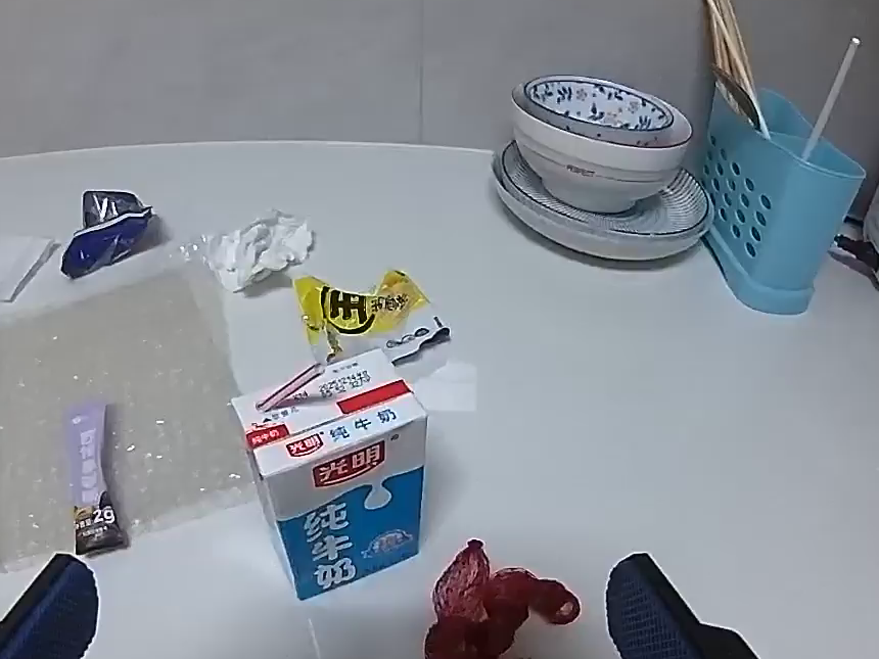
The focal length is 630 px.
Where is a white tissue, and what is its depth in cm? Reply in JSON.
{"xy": [278, 241], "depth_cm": 45.3}
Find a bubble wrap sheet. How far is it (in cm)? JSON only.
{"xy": [136, 343], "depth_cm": 40.9}
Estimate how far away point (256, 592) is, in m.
0.29
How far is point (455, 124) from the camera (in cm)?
56.5
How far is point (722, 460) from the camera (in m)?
0.33
